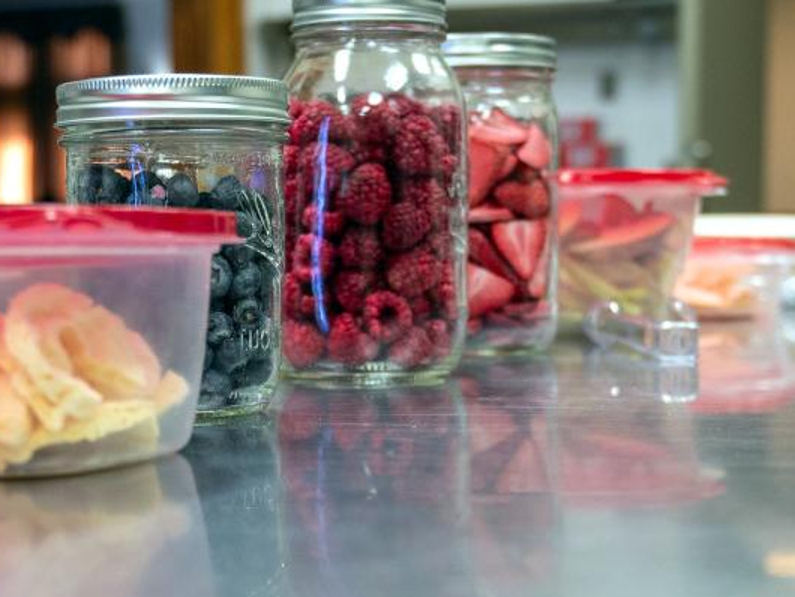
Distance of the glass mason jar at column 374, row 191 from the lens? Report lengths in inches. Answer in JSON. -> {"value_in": 40.4}
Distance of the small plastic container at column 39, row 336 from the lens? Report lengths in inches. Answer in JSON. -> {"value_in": 30.6}
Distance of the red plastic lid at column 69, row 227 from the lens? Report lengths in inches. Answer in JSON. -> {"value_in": 30.9}
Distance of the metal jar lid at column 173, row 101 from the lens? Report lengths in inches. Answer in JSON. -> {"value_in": 36.4}
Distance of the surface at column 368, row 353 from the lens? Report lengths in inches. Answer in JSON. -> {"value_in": 42.0}
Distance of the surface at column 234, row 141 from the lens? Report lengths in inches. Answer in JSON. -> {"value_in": 37.2}
